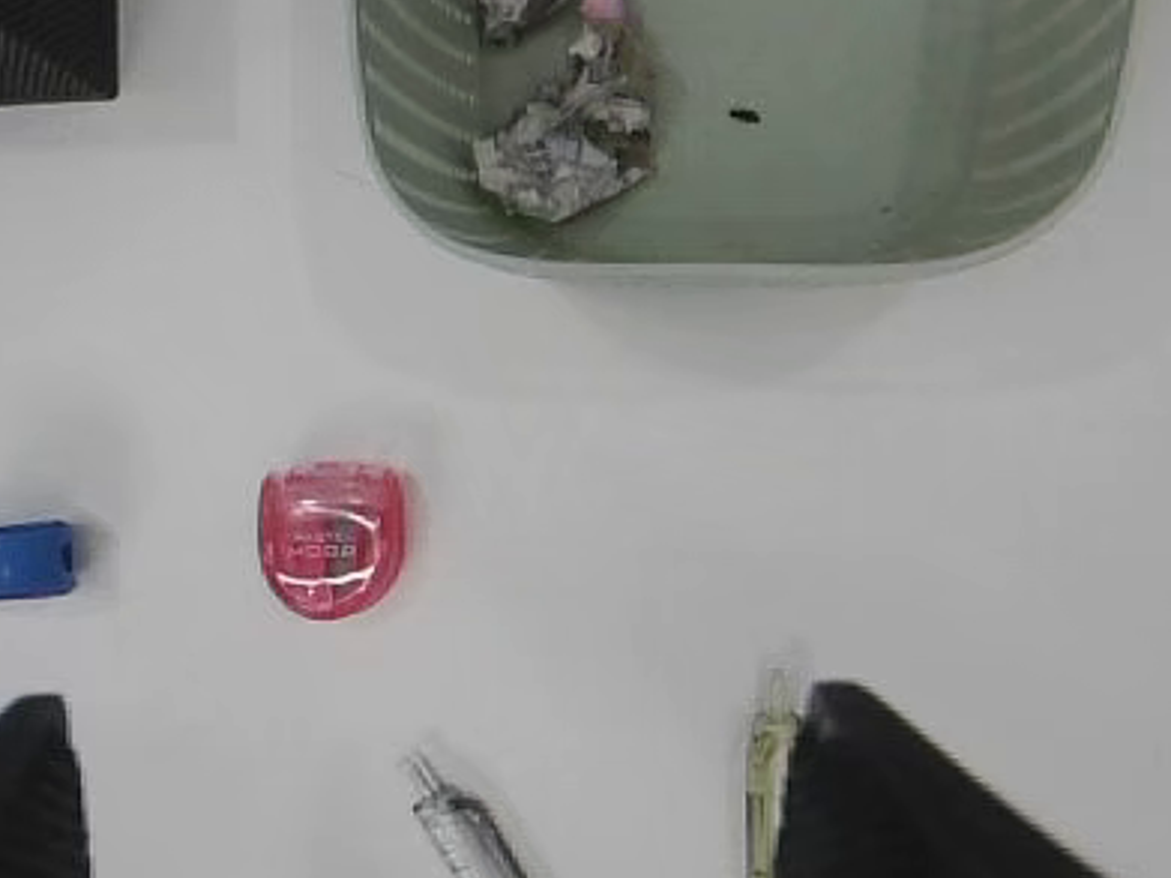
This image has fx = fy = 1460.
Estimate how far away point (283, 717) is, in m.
0.396
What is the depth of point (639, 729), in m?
0.377
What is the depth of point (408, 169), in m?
0.325
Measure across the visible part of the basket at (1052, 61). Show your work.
True size ~ 15.4 cm
Opposite edges: (354, 13), (1133, 13)
Size in pixels = 1133 - 354 = 779 px
